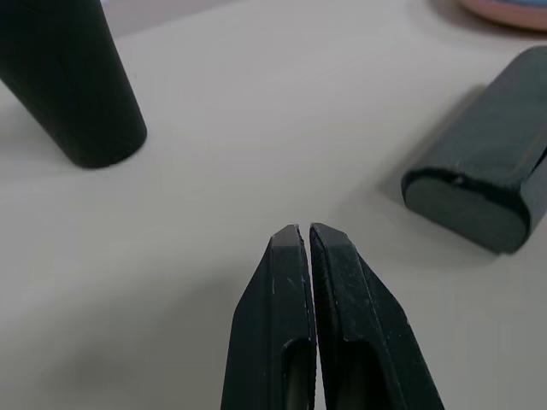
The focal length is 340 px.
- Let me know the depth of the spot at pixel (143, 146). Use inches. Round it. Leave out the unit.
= 10
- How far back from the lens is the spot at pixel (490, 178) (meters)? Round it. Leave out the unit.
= 0.15
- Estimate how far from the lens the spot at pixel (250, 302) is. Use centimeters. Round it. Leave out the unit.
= 7
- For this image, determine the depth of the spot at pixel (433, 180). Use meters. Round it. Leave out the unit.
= 0.17
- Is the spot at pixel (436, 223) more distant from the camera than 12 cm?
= Yes
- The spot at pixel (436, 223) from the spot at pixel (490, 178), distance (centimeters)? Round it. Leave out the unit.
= 4
